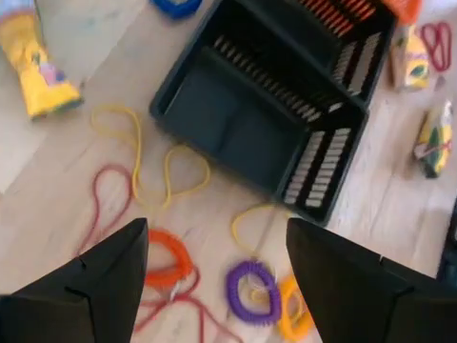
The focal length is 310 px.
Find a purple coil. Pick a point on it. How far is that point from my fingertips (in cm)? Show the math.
Where the fingertips would meet: pixel (216, 228), depth ≈ 11.0 cm
Purple coil: pixel (249, 267), depth ≈ 25.1 cm
Forward = object depth − fingertip depth = 25.1 − 11.0 = 14.1 cm
Right of the fingertips ≈ 4.0 cm
Down from the fingertips ≈ 5.6 cm
Distance = √(forward² + right² + down²) = √(14.1² + 4.0² + 5.6²) = 15.7 cm
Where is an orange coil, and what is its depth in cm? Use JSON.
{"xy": [161, 279], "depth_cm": 22.8}
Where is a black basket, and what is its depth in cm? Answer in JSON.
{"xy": [252, 101], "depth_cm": 27.4}
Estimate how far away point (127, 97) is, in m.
0.235
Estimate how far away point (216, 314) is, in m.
0.245
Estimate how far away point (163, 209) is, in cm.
23.7
